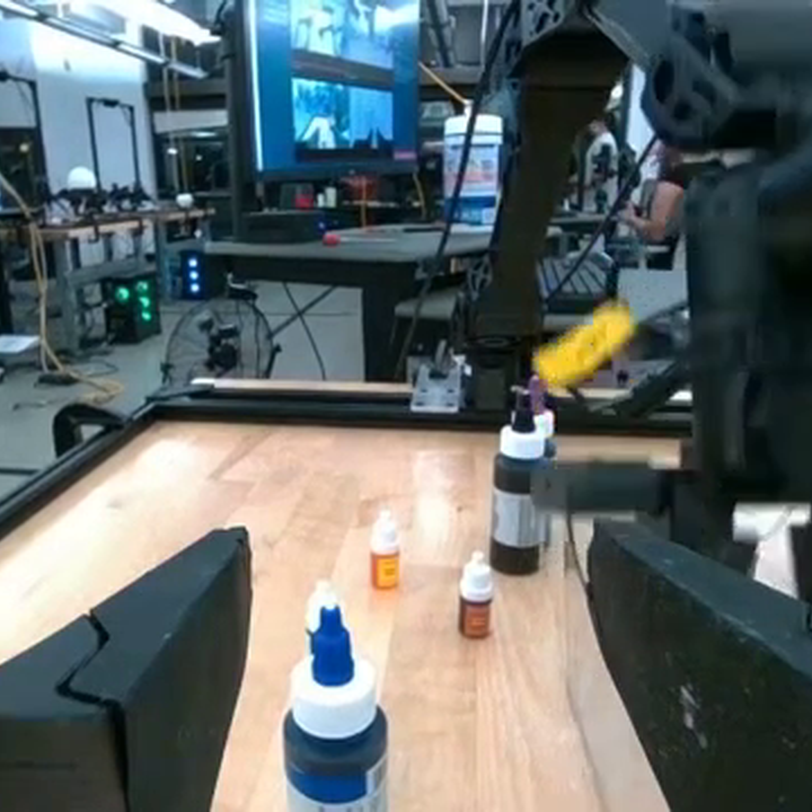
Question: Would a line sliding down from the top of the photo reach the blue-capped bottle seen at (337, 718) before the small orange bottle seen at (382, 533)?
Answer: no

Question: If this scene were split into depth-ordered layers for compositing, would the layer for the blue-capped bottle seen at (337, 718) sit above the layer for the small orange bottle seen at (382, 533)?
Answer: yes

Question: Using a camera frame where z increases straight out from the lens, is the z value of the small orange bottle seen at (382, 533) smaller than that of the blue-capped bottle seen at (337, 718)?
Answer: no

